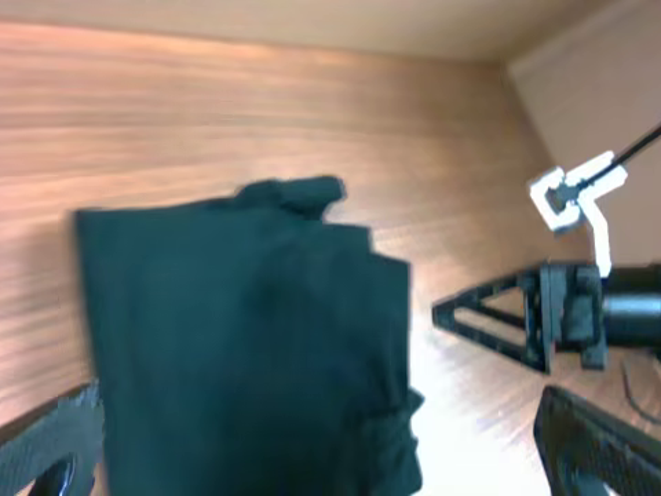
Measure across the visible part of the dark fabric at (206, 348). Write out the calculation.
True span ≈ 25.2 cm
Opposite edges: (95, 358), (406, 331)
Span in pixels = √((406 - 95)² + (358 - 331)²) = 312 px
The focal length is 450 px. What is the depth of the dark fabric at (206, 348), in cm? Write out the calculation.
Depth = focal length · true span / span in pixels = 450 · 25.2 / 312 = 36.3 cm
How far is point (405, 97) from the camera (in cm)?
61.2
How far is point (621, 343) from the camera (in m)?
0.279
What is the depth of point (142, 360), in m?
0.307
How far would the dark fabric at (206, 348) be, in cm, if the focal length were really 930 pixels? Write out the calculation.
Depth = focal length · true span / span in pixels = 930 · 25.2 / 312 = 75.1 cm
